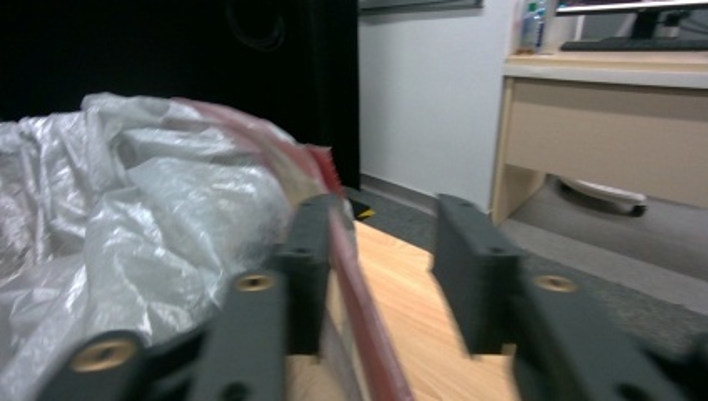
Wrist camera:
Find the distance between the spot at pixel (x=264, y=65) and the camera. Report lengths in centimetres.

Somewhere near 156.2 cm.

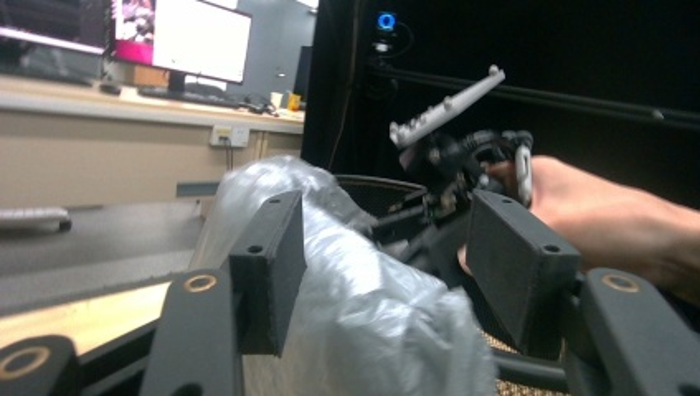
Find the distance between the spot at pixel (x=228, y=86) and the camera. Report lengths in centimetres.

Somewhere near 195.4 cm.

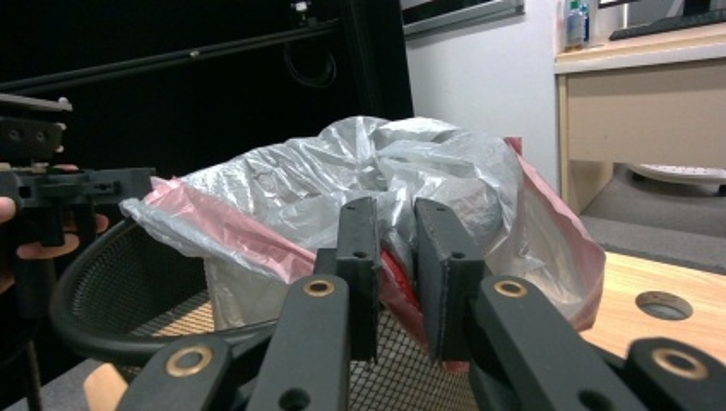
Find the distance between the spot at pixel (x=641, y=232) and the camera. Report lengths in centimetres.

Somewhere near 150.3 cm.

